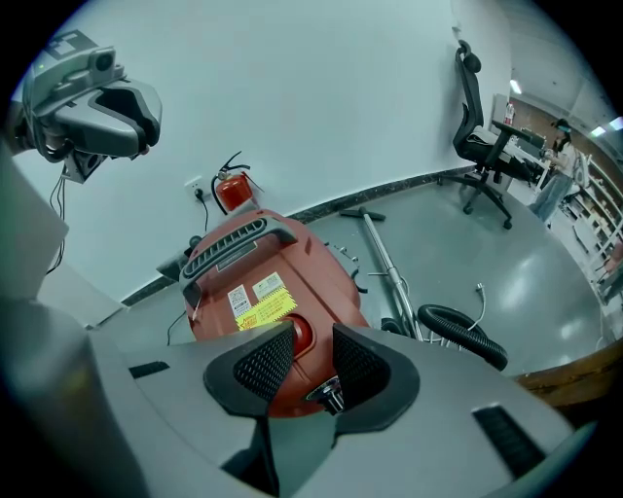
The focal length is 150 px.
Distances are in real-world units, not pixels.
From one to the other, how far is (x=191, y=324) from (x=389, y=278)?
1.910 feet

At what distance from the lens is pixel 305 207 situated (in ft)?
2.618

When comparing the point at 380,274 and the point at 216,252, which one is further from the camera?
the point at 380,274

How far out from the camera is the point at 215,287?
151mm

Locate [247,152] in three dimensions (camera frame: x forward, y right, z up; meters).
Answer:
(0.508, -0.269, 0.405)

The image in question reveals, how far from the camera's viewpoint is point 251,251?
0.563ft

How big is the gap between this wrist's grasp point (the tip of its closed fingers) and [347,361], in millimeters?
44

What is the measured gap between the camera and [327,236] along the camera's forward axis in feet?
2.565

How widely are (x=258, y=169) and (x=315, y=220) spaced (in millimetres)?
433

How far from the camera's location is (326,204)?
0.829 meters

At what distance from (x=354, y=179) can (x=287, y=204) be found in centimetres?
41.3

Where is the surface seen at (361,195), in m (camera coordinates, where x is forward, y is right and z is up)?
(0.869, 0.308, 0.351)

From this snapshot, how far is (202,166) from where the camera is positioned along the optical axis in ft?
1.540

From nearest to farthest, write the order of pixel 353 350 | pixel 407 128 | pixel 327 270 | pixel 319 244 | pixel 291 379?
pixel 353 350
pixel 291 379
pixel 327 270
pixel 319 244
pixel 407 128

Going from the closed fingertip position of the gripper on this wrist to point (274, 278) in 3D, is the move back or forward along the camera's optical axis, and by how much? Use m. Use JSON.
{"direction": "forward", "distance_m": 0.043}

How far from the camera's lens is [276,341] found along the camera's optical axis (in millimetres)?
85

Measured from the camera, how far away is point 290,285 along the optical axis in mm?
144

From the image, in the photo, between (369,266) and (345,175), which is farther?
(345,175)

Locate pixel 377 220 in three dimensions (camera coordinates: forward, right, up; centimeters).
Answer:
(80.4, 37.4, 17.5)

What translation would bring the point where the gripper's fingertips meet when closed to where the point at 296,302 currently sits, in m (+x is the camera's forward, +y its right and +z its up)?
(0.026, -0.009, 0.004)

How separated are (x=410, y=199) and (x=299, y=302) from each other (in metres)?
1.111

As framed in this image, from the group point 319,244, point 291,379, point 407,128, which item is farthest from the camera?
point 407,128

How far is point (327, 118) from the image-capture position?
0.511m

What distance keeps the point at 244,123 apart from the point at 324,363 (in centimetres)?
72.0

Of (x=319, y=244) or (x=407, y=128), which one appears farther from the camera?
(x=407, y=128)

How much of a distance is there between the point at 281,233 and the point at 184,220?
0.732 meters

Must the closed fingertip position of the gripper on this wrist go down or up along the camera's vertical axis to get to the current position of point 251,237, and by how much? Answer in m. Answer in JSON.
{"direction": "up", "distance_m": 0.066}
